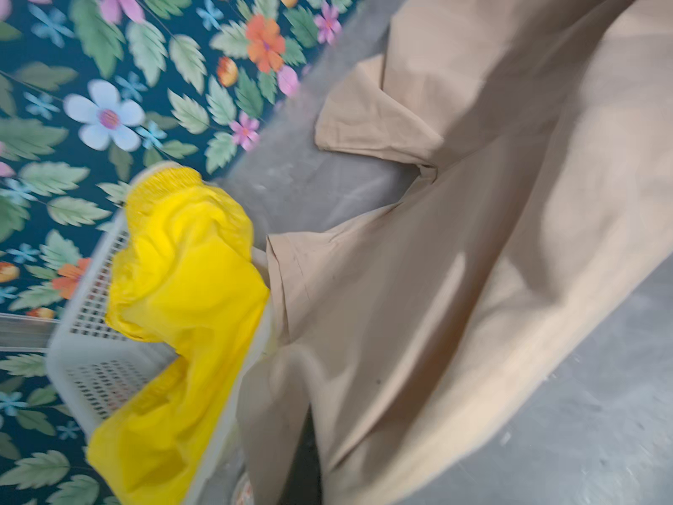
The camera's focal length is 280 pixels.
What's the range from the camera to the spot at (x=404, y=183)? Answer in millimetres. 387 millimetres from the camera.
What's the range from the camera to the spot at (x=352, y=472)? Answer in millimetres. 64 millimetres from the camera.
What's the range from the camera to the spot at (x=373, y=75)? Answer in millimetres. 389 millimetres from the camera.
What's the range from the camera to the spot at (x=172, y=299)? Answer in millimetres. 279 millimetres from the camera.
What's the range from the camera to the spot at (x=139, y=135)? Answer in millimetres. 429 millimetres from the camera.
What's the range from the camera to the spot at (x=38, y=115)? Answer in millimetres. 343 millimetres from the camera.
